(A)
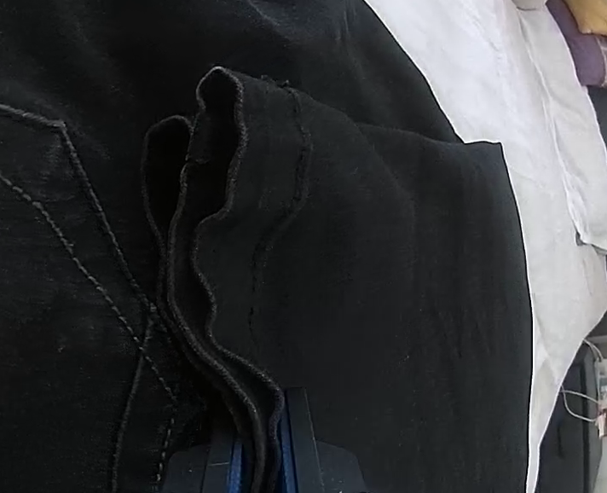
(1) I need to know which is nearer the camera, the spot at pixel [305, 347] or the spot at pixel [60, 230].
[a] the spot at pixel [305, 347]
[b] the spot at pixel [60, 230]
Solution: [b] the spot at pixel [60, 230]
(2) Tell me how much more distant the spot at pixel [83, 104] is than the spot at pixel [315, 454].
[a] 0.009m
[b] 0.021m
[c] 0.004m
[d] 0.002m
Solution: [b] 0.021m
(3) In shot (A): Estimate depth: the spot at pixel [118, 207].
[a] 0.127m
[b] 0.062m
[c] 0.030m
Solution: [a] 0.127m
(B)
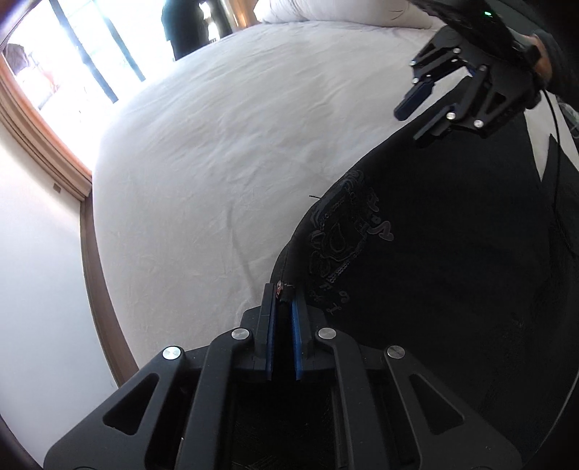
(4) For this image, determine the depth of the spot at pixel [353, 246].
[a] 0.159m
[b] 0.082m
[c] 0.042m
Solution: [a] 0.159m
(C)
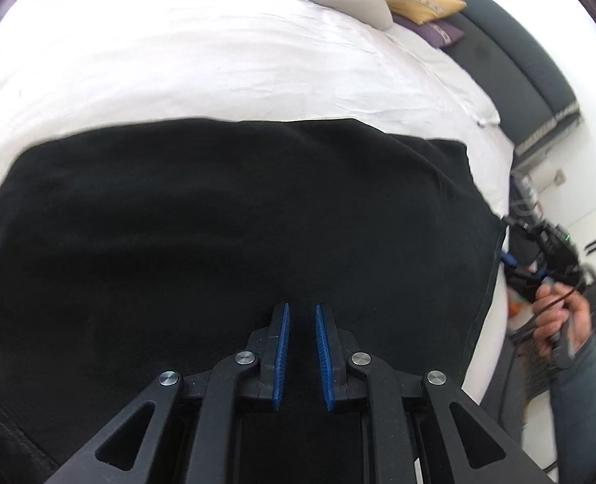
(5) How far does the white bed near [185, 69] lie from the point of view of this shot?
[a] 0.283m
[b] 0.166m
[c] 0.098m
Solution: [b] 0.166m
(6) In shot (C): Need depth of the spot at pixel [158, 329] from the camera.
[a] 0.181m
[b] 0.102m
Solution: [b] 0.102m
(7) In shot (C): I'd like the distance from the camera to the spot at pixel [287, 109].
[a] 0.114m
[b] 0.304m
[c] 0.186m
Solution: [c] 0.186m
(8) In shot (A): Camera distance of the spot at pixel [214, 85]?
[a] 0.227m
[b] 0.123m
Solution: [b] 0.123m
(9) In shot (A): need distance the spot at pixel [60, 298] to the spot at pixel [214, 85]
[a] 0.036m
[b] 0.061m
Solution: [b] 0.061m
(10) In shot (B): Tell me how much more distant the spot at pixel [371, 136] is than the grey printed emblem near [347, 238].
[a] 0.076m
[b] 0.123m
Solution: [a] 0.076m
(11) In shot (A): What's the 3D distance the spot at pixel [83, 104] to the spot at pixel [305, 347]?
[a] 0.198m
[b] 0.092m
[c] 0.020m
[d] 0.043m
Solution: [b] 0.092m
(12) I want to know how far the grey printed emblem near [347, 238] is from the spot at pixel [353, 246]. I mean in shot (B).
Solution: 0.008m.
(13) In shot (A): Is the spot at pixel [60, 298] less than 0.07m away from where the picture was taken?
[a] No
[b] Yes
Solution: [a] No
